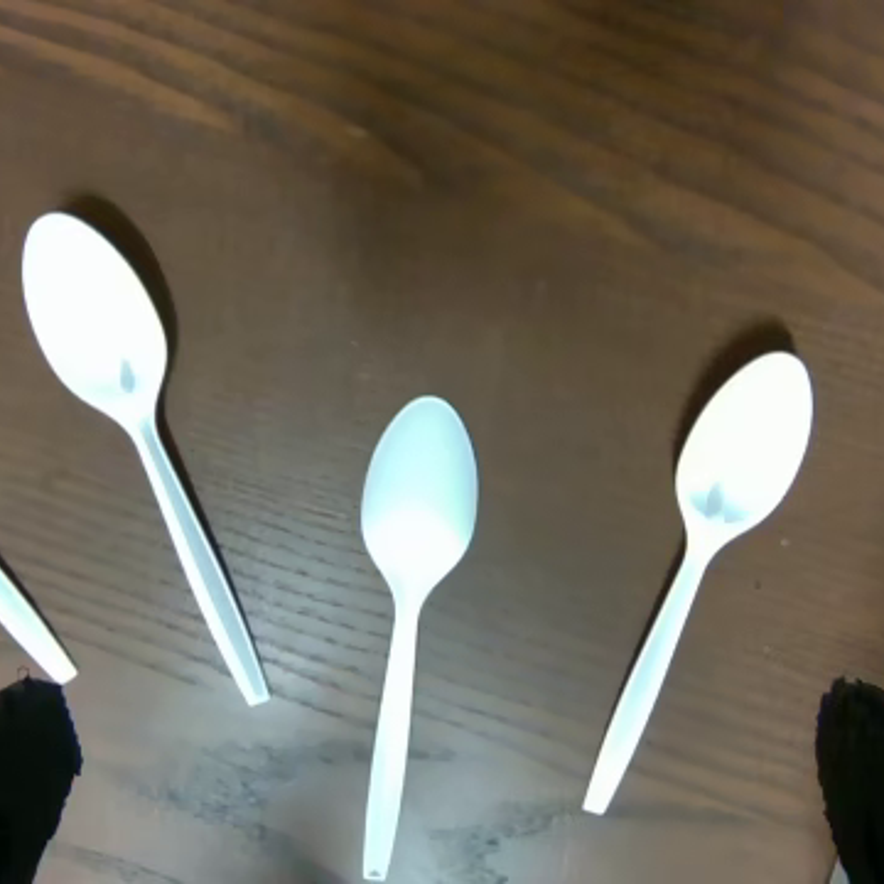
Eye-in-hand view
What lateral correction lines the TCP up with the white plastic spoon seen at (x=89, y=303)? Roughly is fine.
Roughly 10cm left.
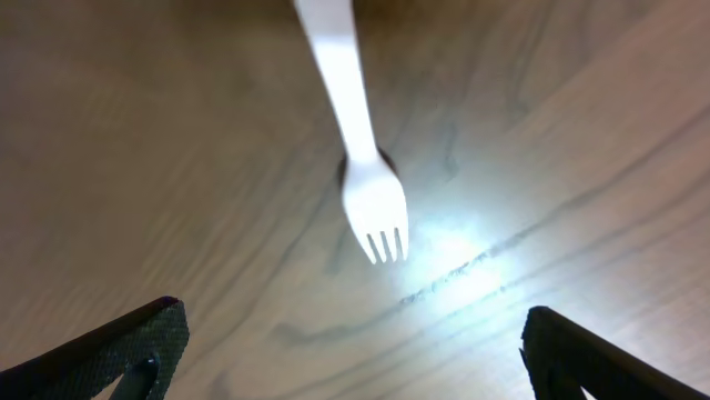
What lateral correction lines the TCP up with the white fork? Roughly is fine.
Roughly 1cm right.
